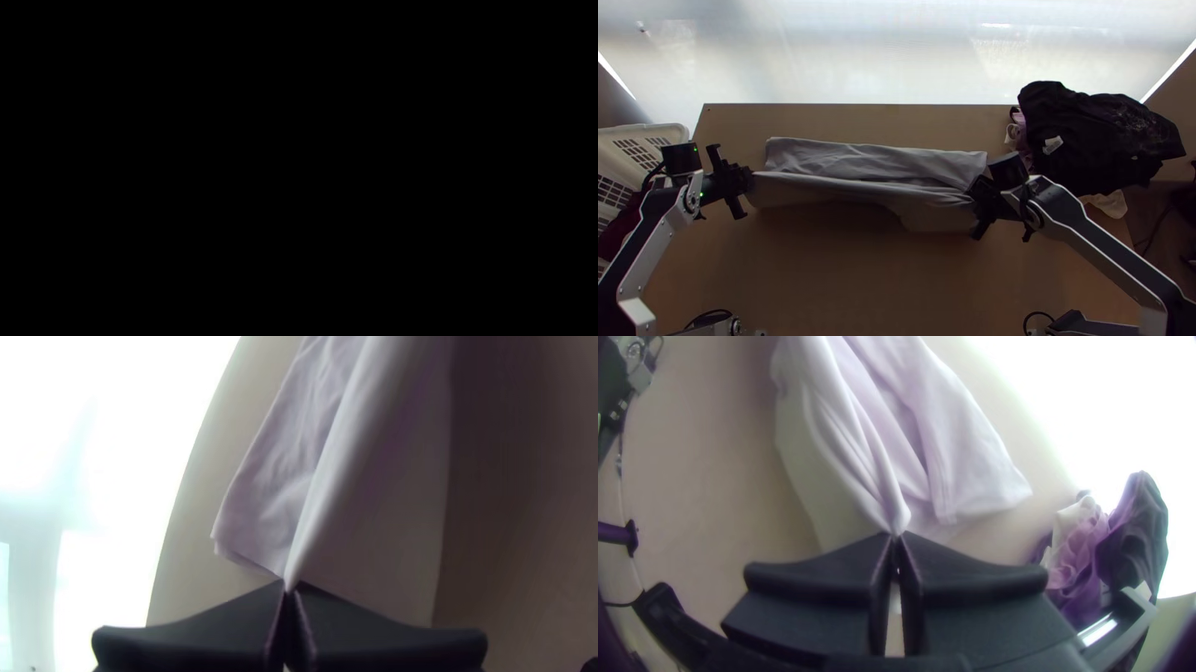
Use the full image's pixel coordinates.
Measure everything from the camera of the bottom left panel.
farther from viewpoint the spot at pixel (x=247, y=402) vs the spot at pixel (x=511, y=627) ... the spot at pixel (x=247, y=402)
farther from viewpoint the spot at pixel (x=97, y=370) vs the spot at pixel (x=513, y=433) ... the spot at pixel (x=97, y=370)
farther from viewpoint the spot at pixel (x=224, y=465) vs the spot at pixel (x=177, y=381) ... the spot at pixel (x=177, y=381)
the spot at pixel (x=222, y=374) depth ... 16 inches
